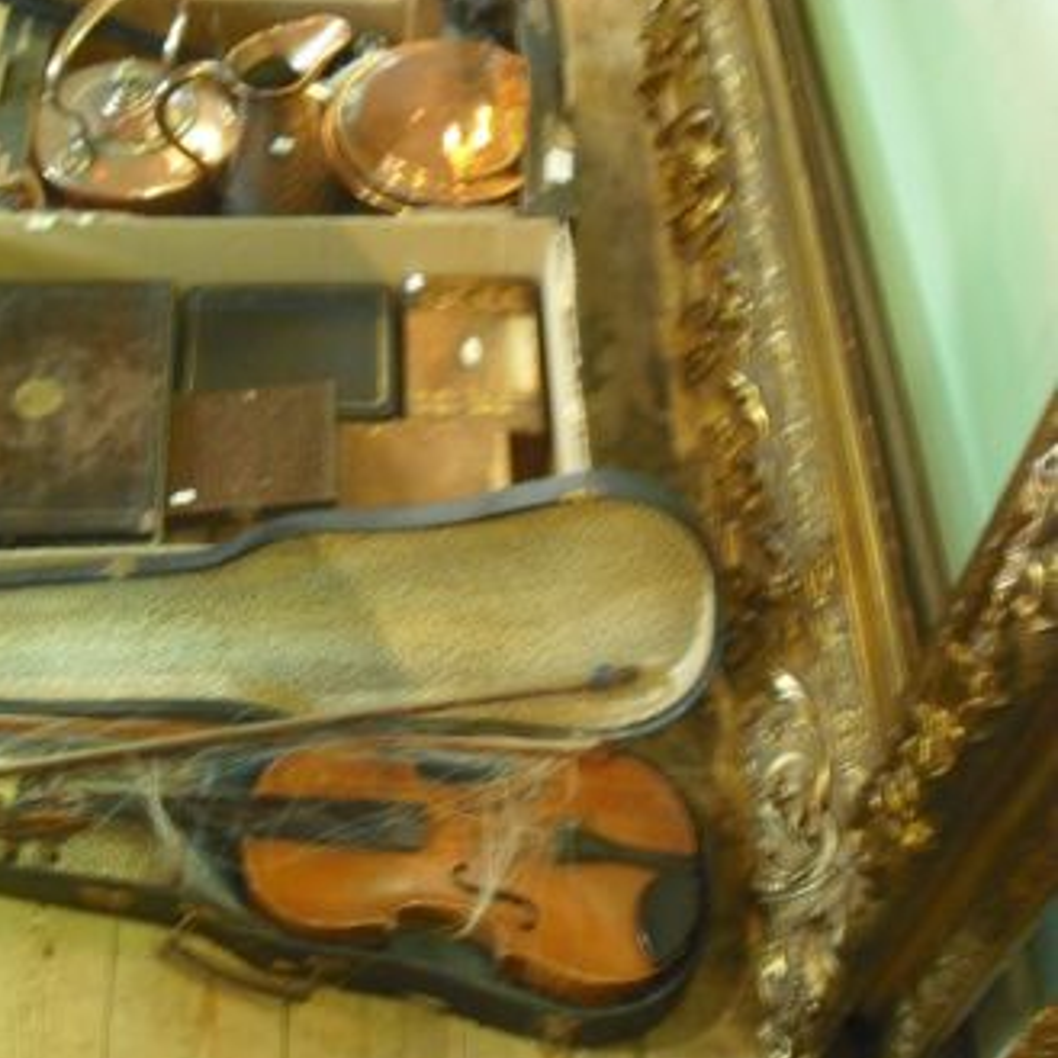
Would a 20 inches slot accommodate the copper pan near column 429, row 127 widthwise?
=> Yes
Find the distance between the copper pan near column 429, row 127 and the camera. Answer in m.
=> Its depth is about 2.180 meters.
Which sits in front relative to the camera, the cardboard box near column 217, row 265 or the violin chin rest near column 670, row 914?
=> The violin chin rest.
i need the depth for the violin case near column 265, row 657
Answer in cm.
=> The camera is 192.4 centimeters from the violin case near column 265, row 657.
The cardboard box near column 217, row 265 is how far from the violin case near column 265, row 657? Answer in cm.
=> Around 43.9 centimeters, point to point.
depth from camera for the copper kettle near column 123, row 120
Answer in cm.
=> It's about 221.0 centimeters away.
